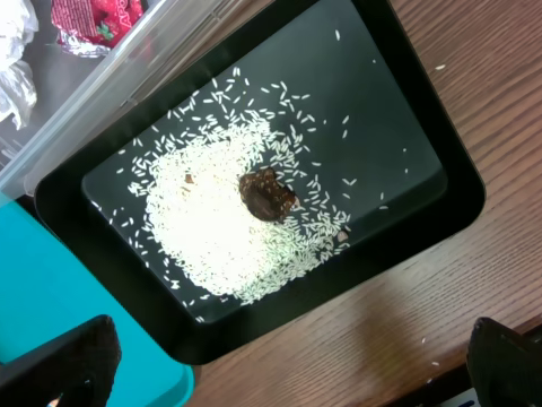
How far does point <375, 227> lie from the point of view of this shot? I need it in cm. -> Roughly 28.8 cm.
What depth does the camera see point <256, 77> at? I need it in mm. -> Roughly 257 mm.
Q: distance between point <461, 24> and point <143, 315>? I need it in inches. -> Roughly 12.5 in.
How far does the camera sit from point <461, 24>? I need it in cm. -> Roughly 23.5 cm.
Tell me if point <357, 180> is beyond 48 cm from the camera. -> No.
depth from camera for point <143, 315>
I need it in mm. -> Roughly 302 mm.
